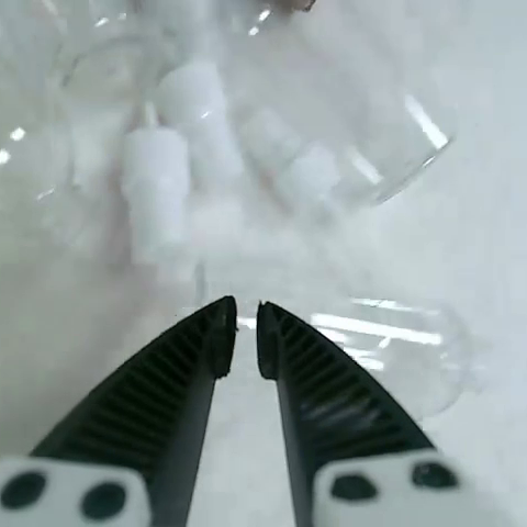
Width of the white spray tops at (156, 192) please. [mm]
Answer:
Roughly 23 millimeters.
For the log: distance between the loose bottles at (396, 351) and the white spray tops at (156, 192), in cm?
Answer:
Approximately 11.6 centimeters.
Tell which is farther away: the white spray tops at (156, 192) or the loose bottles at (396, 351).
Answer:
The loose bottles is farther.
